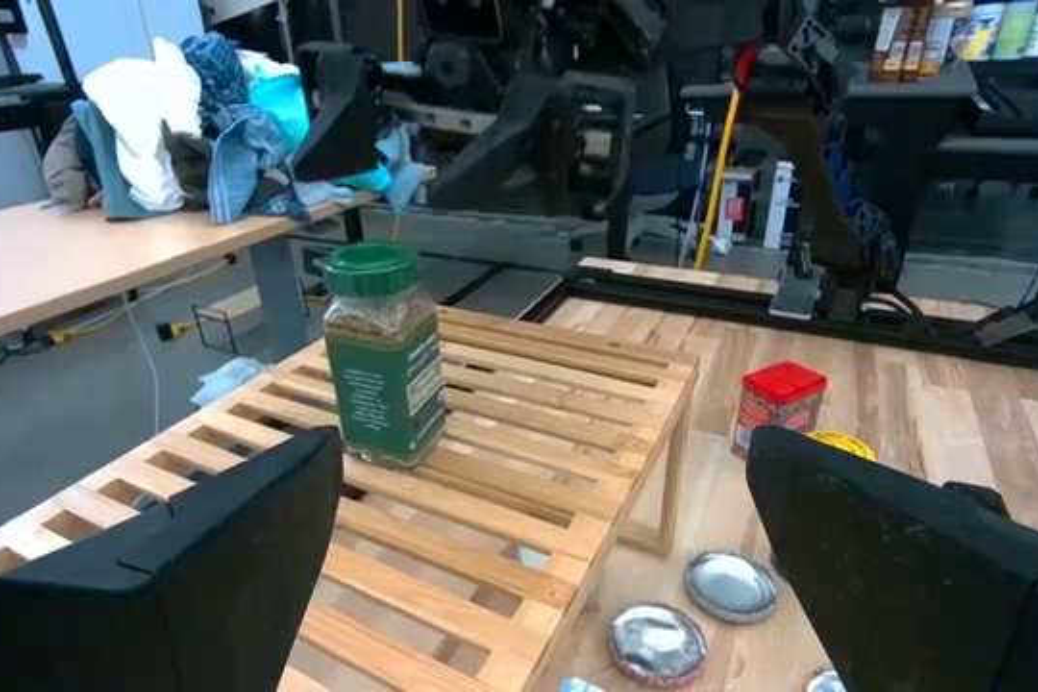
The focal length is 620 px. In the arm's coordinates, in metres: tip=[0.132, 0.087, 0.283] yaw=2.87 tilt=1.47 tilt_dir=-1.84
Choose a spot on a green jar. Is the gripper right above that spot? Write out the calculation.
Green jar: pixel (383, 343)
Spot straight below the gripper: below the image
Gap right in the image ≈ -0.059 m
Gap up in the image ≈ 0.167 m
Image right, in the arm's axes = (cos(yaw), sin(yaw)) = (cos(2.87), sin(2.87)) = (-0.963, 0.268)
Image up, in the arm's axes = (-sin(yaw), cos(yaw)) = (-0.268, -0.963)
Move = gap right × image right + gap up × image up = -0.059 × (-0.963, 0.268) + 0.167 × (-0.268, -0.963) = (0.012, -0.177) m
Target = tip + move = (0.132, 0.087) + (0.012, -0.177) = (0.144, -0.090) m
Distance to move = √(0.012² + (-0.177)²) = 0.177 m
Lined up (within 0.02 m)? 0.177 ≥ 0.02, so no
